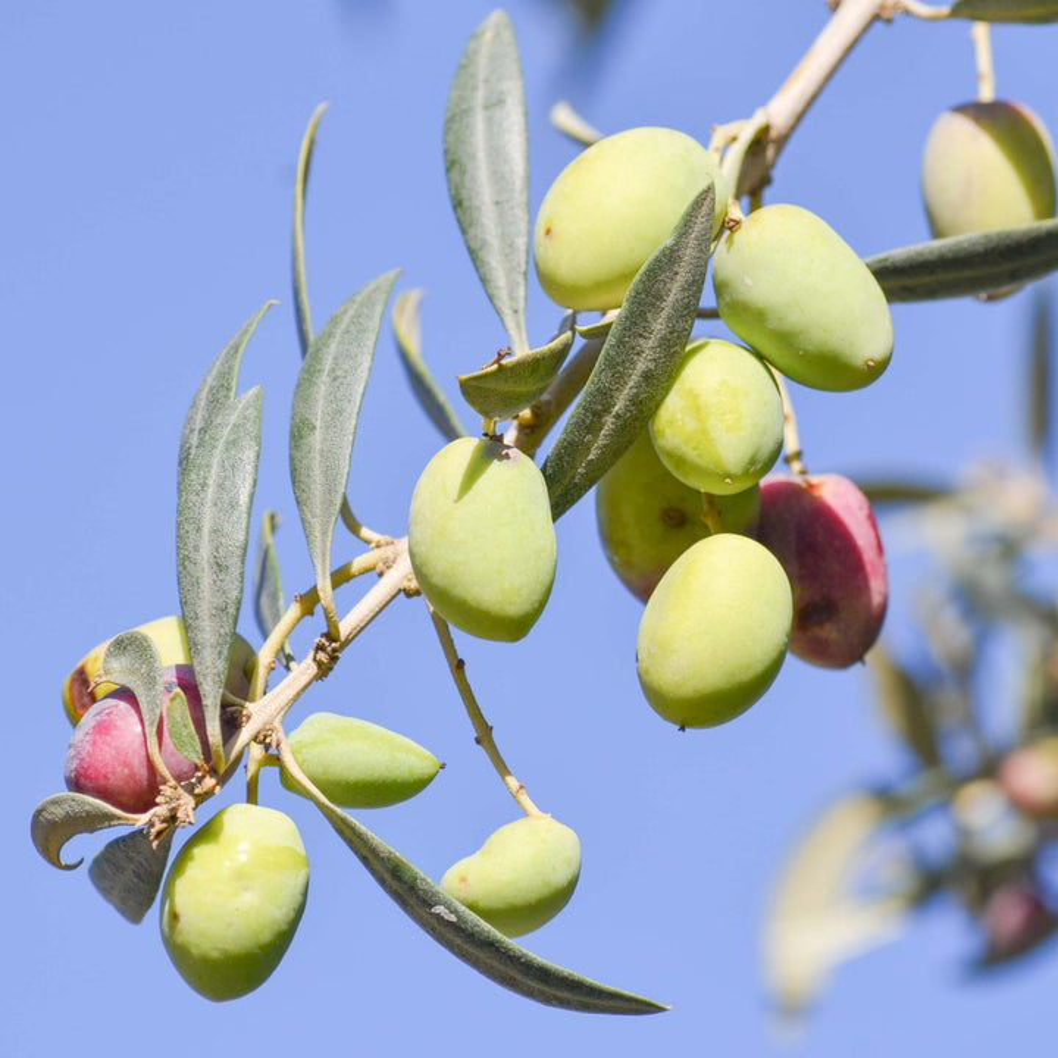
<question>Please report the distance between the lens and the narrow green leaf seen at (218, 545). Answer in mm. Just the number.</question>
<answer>274</answer>
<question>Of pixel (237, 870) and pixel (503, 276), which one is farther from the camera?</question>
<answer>pixel (503, 276)</answer>
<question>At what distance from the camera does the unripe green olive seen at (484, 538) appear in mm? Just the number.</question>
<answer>248</answer>
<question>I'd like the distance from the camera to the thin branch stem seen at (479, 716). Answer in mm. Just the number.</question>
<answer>278</answer>
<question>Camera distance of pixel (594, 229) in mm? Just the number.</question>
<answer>265</answer>
